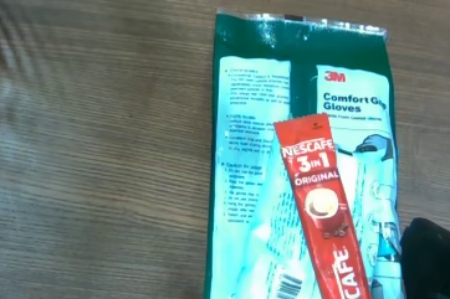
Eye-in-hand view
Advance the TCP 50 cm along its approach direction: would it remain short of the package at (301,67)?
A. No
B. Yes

A. No

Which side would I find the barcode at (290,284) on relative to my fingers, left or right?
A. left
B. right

B. right

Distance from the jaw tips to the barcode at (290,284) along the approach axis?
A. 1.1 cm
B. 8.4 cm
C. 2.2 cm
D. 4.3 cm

B. 8.4 cm

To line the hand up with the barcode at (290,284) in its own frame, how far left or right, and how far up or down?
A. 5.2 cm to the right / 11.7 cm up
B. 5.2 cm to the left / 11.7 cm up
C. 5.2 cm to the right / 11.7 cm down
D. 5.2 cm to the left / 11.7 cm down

C. 5.2 cm to the right / 11.7 cm down

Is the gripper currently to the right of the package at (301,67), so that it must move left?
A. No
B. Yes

A. No

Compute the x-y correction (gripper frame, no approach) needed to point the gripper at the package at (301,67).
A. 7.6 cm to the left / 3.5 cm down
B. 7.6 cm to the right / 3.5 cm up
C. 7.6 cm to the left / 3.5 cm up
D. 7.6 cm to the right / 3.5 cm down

D. 7.6 cm to the right / 3.5 cm down

